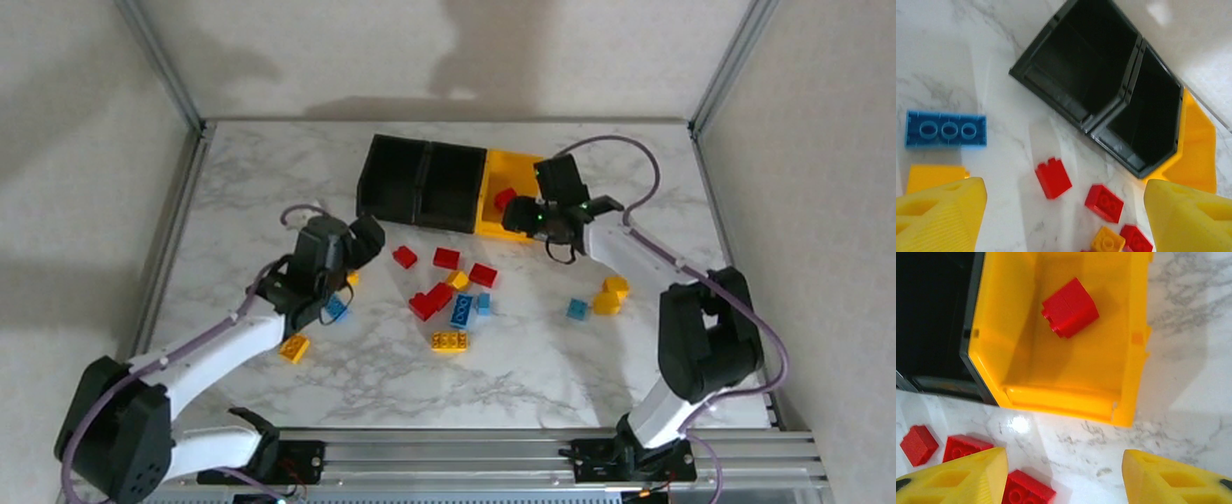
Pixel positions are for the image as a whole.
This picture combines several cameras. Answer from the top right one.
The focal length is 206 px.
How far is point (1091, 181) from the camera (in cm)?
28.9
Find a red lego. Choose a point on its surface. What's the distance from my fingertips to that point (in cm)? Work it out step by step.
Where the fingertips would meet: pixel (1065, 189), depth ≈ 9.5 cm
Red lego: pixel (1052, 179), depth ≈ 23.7 cm
Ahead = object depth - fingertip depth = 23.7 - 9.5 = 14.2 cm
Right of the fingertips ≈ -1.3 cm
Down from the fingertips ≈ 3.3 cm
Total distance = √(ahead² + right² + down²) = √(14.2² + (-1.3)² + 3.3²) = 14.6 cm
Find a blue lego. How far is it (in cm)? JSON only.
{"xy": [946, 129], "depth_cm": 18.5}
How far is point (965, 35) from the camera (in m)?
0.237
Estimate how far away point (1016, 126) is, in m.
0.245
